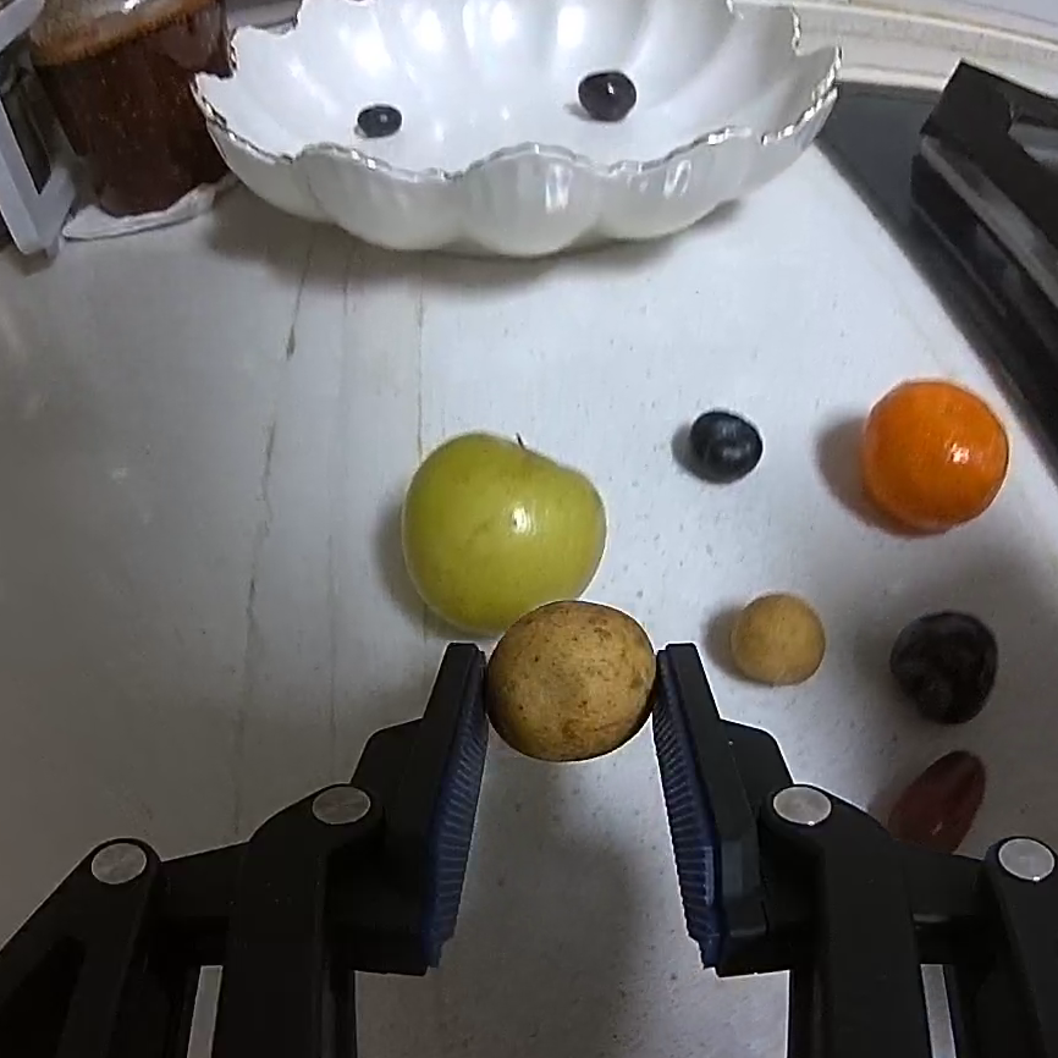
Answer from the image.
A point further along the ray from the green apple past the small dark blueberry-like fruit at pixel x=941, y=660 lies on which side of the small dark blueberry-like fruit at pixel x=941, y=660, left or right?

Right.

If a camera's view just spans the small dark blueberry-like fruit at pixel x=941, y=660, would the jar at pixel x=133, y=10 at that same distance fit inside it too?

No.

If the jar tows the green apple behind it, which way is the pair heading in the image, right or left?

Left.

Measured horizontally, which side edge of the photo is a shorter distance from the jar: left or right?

Left.

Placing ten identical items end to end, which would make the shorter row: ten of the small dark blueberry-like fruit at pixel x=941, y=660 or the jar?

The small dark blueberry-like fruit.

